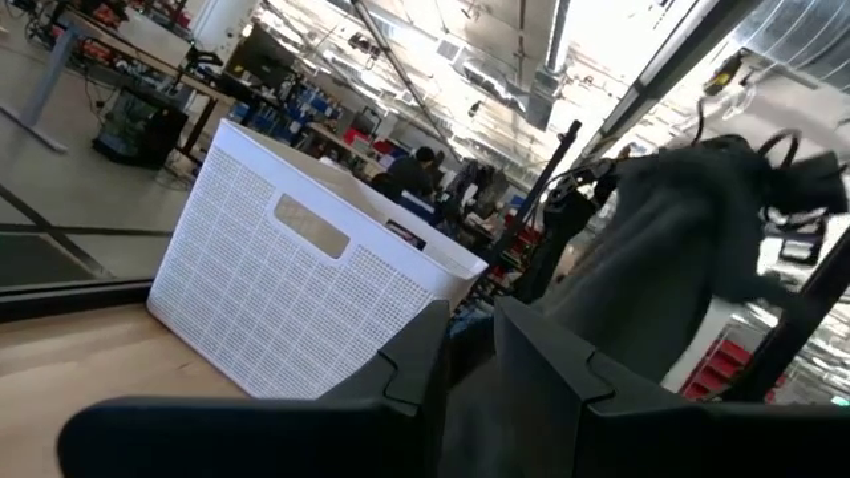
At what distance from the camera does the basket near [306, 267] appear, in m? 0.408
So is the basket left of the fingers, or right of them? left
